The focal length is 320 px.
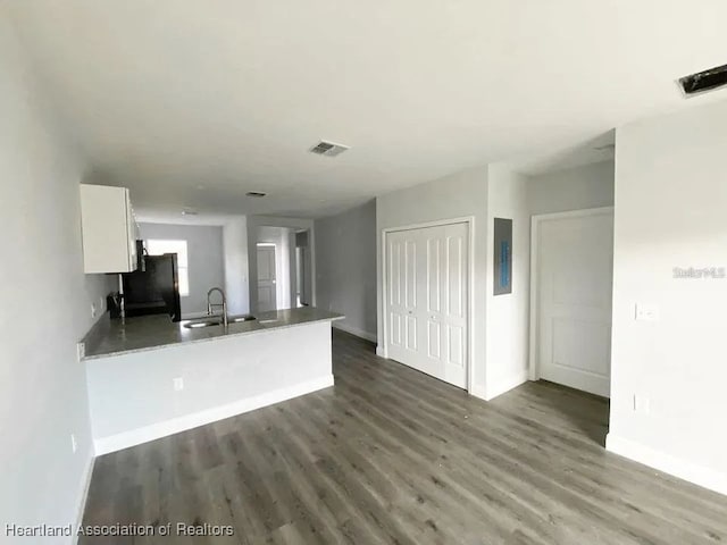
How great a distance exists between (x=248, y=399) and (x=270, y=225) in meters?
4.42

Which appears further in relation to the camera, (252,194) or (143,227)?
(143,227)

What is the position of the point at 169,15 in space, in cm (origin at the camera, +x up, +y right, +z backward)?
(103, -77, -126)

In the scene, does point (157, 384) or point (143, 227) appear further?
point (143, 227)

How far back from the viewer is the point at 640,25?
54.1 inches

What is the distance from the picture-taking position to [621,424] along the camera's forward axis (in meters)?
2.50

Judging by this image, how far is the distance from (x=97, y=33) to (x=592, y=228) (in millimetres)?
4291

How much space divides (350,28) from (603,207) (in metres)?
3.28

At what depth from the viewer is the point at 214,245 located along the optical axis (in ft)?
28.6

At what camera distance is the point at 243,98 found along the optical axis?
6.26 feet

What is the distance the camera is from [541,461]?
2449mm

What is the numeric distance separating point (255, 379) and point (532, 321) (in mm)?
3397

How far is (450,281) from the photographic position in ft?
12.7

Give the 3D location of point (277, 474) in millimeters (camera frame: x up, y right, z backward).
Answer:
(-1495, -636, -2340)

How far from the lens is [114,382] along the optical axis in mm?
2643

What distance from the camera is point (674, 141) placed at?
2.20 m

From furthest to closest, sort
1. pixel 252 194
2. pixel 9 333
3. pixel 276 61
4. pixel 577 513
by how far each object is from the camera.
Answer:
pixel 252 194 > pixel 577 513 > pixel 276 61 > pixel 9 333

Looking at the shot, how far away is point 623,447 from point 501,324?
146 centimetres

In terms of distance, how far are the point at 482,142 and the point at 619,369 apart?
7.05 feet

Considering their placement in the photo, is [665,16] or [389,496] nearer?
[665,16]

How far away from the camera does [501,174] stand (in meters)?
3.51

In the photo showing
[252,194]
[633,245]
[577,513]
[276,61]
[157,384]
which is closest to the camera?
[276,61]

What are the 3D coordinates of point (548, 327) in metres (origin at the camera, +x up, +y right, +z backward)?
(-0.69, 2.30, -3.94)
